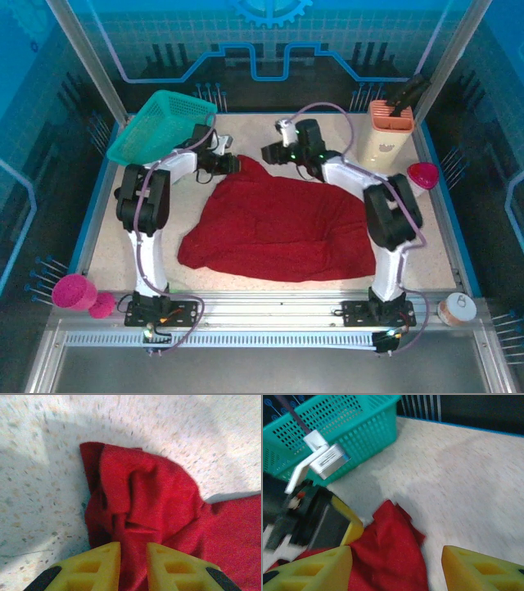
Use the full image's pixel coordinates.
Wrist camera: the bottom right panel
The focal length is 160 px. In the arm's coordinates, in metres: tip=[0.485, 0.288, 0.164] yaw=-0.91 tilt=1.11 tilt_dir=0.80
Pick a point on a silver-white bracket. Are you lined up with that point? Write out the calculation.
Silver-white bracket: pixel (324, 462)
Where the gripper would land if it went straight down: (426, 583)
Gap right in the image: about -0.081 m
Gap up in the image: about 0.104 m
Image right, in the arm's axes = (cos(yaw), sin(yaw)) = (cos(-0.91), sin(-0.91)) = (0.614, -0.790)
Image up, in the arm's axes = (-sin(yaw), cos(yaw)) = (0.790, 0.614)
Move = gap right * image right + gap up * image up = -0.081 * (0.614, -0.790) + 0.104 * (0.790, 0.614) = (0.032, 0.128) m
Goal = tip + move = (0.485, 0.288) + (0.032, 0.128) = (0.517, 0.416) m
Distance to move = sqrt(0.032^2 + 0.128^2) = 0.132 m
Lined up (within 0.02 m)? 0.132 >= 0.02, so no
